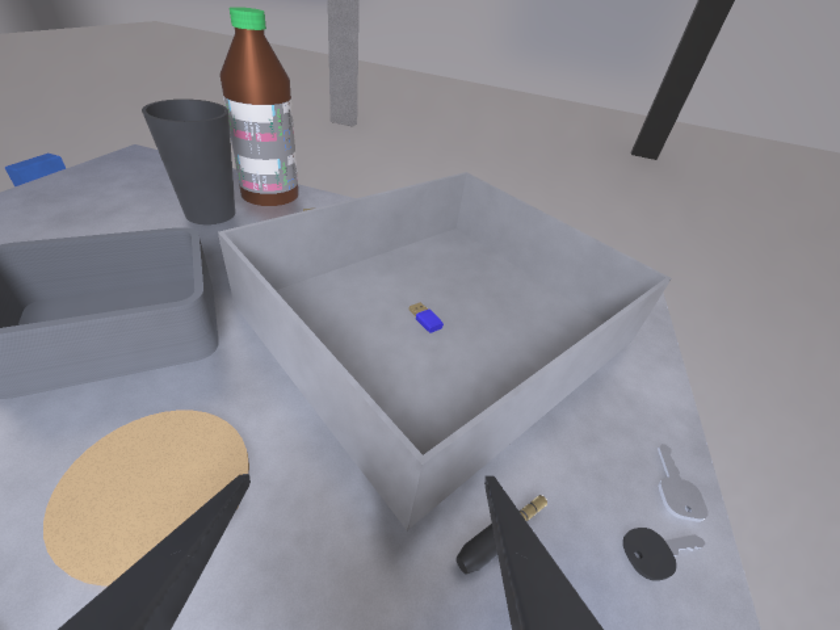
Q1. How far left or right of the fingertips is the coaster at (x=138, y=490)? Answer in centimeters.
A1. 13.0 centimeters to the left

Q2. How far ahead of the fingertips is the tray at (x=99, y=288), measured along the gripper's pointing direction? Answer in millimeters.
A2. 198 millimeters

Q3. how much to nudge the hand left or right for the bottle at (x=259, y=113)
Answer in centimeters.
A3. 14.3 centimeters to the left

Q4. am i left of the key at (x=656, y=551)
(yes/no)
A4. yes

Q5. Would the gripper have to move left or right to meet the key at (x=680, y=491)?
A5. right

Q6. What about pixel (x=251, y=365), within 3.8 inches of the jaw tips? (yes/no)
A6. no

